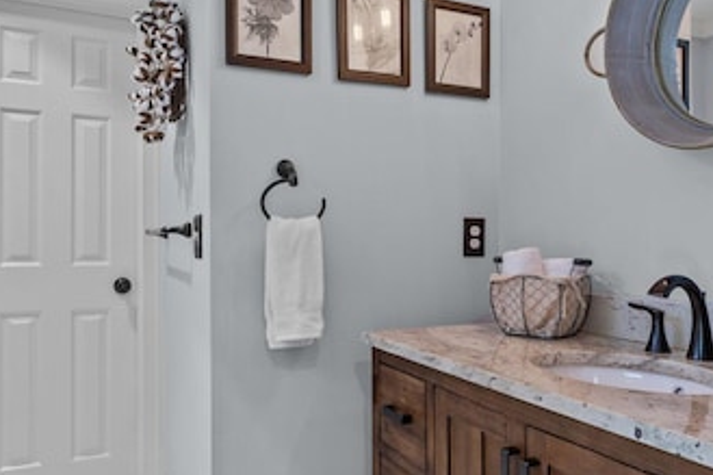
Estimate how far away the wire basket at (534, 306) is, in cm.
161.7
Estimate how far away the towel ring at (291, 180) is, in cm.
174.5
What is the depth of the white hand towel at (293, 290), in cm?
171.4
